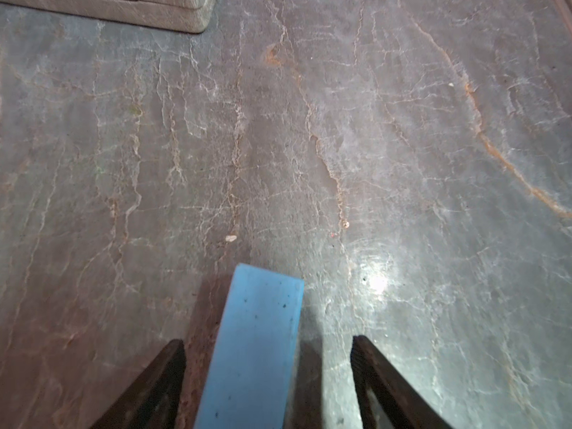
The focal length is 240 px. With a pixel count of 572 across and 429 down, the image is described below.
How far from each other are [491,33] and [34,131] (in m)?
0.351

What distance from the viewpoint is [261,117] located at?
0.156 m

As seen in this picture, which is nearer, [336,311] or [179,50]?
[336,311]

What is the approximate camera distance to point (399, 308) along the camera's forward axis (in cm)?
12.8

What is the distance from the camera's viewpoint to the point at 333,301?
0.408ft

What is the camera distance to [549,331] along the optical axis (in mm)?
136

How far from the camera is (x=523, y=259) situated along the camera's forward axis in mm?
149

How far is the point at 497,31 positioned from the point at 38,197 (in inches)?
14.17

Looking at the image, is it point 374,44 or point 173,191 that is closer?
point 173,191

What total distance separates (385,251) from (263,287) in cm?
7.7

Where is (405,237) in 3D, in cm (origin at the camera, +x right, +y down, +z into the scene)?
(6.8, 1.2, 14.3)

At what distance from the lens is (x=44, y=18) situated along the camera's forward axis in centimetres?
15.7

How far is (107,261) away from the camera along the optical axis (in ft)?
0.371

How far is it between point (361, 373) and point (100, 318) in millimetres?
114

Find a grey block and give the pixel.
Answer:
[113,11]

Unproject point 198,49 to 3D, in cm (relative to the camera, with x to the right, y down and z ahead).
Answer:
(-6.3, -11.0, 16.8)

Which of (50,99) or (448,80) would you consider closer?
(50,99)

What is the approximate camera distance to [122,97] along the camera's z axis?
14.5 cm
